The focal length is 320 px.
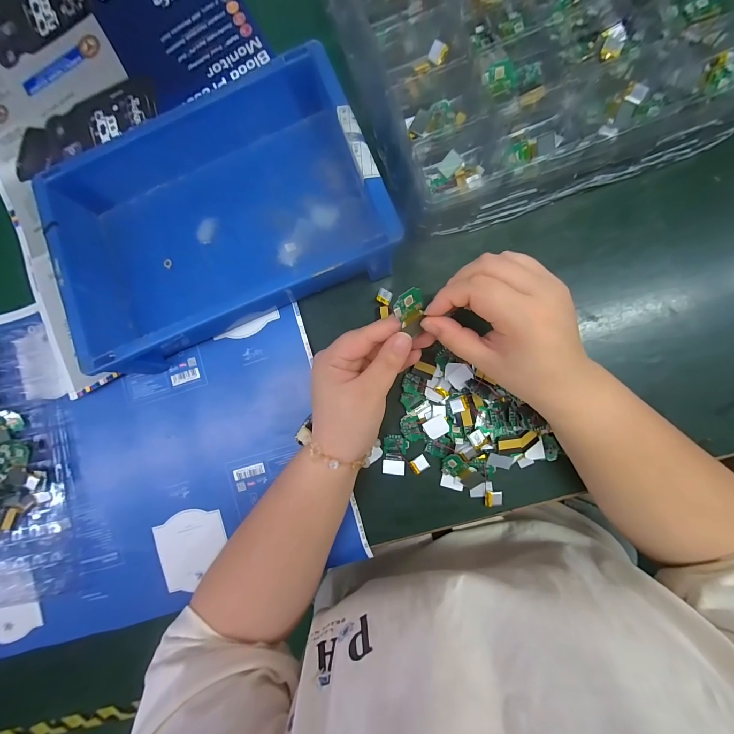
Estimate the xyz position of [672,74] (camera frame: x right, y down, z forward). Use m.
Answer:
(0.253, -0.242, 0.263)

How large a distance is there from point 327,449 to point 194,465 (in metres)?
0.18

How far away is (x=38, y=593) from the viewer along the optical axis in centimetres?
34.0

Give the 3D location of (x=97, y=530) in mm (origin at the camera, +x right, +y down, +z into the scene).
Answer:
(-294, 178, 346)

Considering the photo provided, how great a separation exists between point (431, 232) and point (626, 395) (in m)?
0.21

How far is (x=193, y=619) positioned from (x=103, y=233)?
39.5 cm

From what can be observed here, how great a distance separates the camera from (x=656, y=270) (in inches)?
12.06

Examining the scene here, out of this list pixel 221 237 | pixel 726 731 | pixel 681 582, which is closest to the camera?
pixel 726 731

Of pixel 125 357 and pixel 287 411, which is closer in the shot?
pixel 125 357

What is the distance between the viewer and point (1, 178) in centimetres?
40.1

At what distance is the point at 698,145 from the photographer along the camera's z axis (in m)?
0.28

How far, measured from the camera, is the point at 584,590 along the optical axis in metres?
0.22

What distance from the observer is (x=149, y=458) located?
34.3 cm

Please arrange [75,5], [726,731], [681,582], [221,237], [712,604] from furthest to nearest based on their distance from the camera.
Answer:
[75,5] > [221,237] > [681,582] > [712,604] > [726,731]

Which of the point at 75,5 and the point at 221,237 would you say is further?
the point at 75,5

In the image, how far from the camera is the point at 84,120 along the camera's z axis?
1.278ft

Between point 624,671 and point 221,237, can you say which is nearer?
point 624,671

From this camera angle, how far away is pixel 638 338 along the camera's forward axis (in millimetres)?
304

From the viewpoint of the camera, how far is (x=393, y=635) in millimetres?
211

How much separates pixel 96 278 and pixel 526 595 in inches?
18.35

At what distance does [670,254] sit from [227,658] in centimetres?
51.4

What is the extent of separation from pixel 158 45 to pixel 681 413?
27.55 inches

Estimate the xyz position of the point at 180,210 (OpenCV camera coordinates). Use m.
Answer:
(-0.202, -0.169, 0.343)
